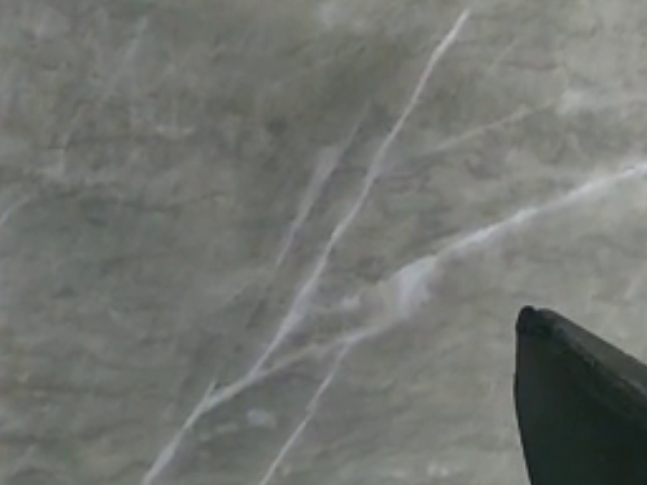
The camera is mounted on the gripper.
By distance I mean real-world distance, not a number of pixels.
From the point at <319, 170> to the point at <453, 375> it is 0.076 m.
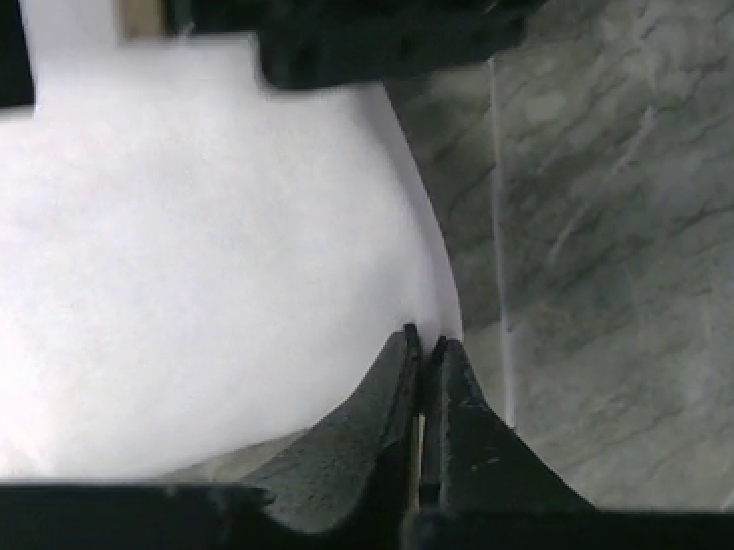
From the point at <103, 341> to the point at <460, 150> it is 0.100 m.
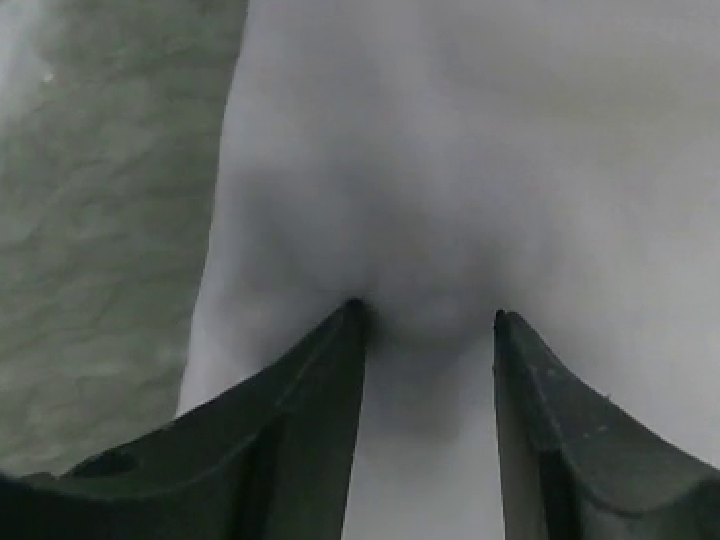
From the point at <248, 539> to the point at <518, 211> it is 0.085 m.
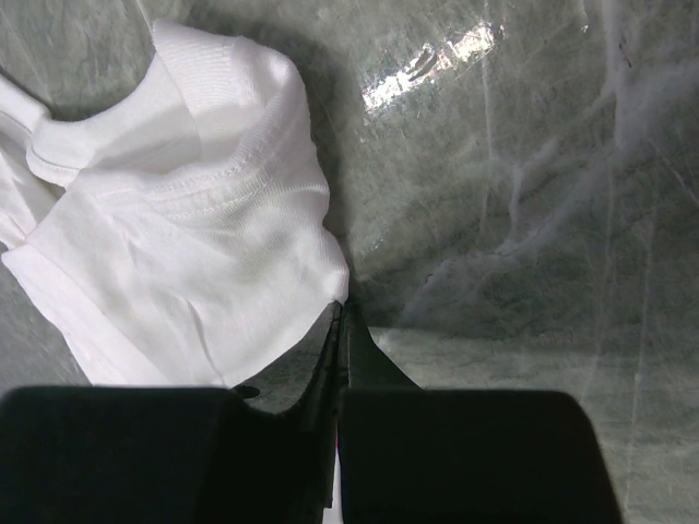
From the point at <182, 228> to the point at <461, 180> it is 0.090 m.
